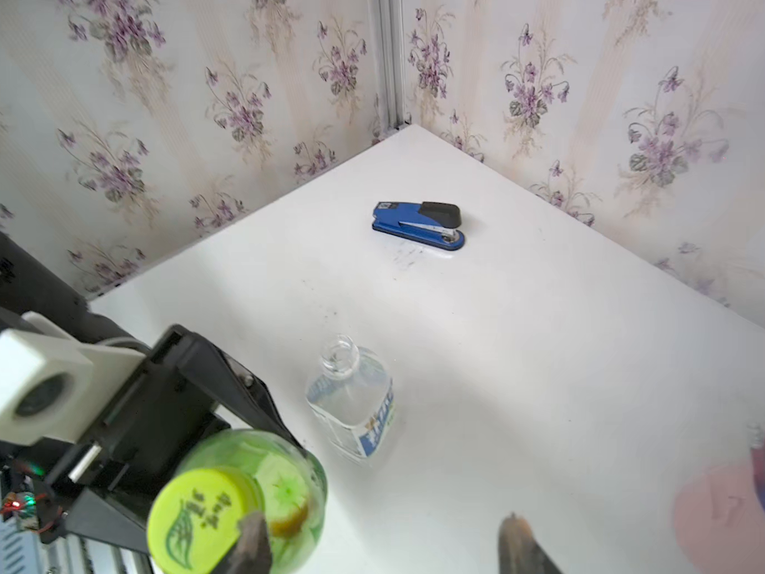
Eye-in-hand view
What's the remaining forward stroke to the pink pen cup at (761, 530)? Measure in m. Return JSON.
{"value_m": 0.130}

